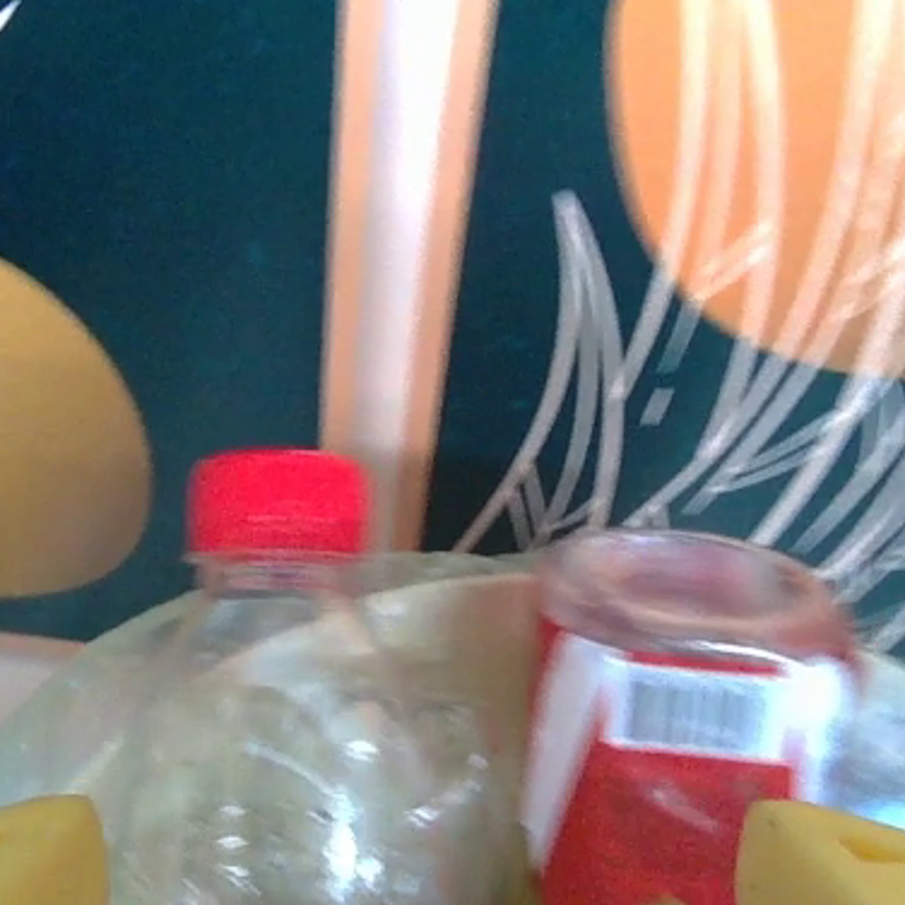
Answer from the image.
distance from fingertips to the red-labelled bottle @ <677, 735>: 4 inches.
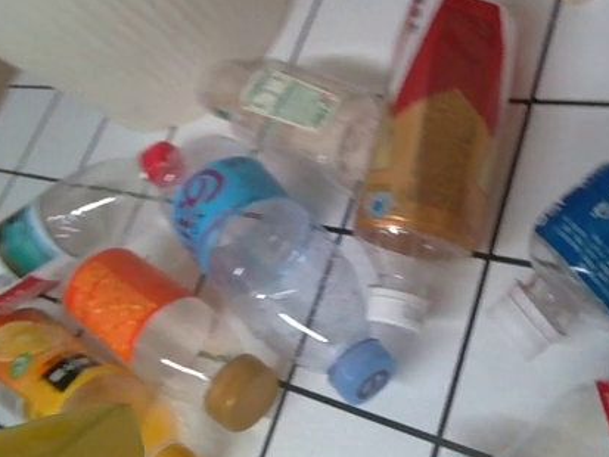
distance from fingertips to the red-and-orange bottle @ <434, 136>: 8 inches.
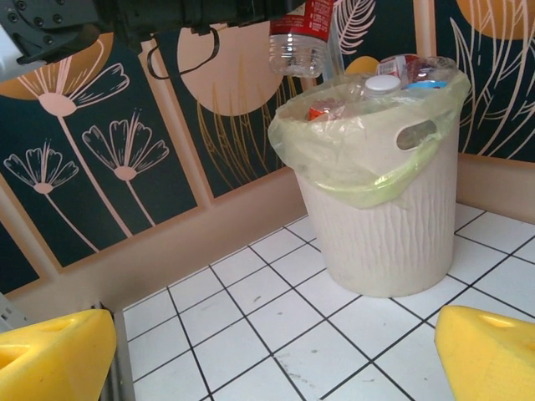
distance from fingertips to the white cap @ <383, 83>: 14 inches.
